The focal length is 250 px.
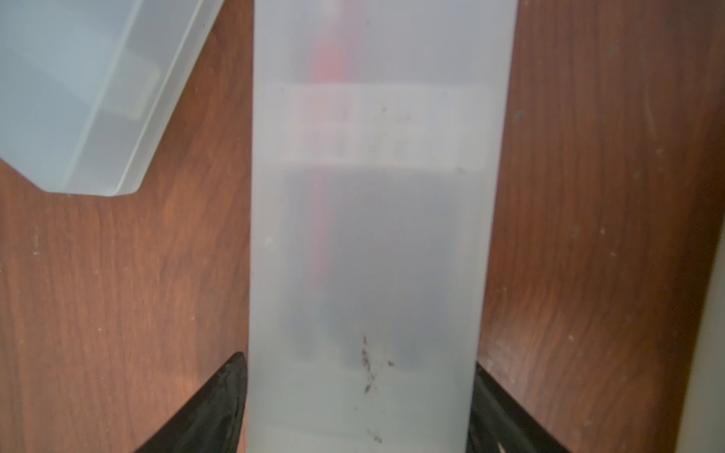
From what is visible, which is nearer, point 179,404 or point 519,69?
point 519,69

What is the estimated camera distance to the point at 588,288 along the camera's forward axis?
0.290 feet

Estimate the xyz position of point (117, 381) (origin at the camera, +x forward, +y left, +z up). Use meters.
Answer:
(0.116, 0.106, -0.068)

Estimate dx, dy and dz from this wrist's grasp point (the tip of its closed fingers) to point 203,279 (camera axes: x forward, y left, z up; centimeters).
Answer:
(1.0, 6.1, 2.9)

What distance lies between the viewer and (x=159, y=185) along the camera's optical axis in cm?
10.3

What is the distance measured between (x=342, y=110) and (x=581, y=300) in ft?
0.340

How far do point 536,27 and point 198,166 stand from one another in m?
0.128

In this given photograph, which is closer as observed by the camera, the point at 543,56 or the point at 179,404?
the point at 543,56

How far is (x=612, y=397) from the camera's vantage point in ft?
0.296

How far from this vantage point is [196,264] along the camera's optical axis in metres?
0.105

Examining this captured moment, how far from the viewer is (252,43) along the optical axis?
3.65 inches

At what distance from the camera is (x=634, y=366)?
0.290 feet

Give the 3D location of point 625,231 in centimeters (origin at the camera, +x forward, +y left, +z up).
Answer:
(8.6, -9.3, -0.3)

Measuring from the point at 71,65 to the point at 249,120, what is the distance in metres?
0.051

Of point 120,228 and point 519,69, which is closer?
point 519,69

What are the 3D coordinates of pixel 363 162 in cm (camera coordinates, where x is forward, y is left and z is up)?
(8.8, -0.5, 1.9)

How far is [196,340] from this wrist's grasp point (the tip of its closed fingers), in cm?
6.7

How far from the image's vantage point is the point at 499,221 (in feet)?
0.295

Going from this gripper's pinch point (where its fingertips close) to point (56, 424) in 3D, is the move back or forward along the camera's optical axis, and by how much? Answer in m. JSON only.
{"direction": "forward", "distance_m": 0.026}

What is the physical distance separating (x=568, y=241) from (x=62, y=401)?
226 millimetres

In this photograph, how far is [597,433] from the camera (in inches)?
3.62

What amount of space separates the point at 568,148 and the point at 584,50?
0.029 meters

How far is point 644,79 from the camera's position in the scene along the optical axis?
0.082m

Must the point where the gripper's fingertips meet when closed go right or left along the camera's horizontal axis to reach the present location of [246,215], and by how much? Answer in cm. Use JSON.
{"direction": "left", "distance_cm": 4.1}

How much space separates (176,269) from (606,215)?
0.162 meters
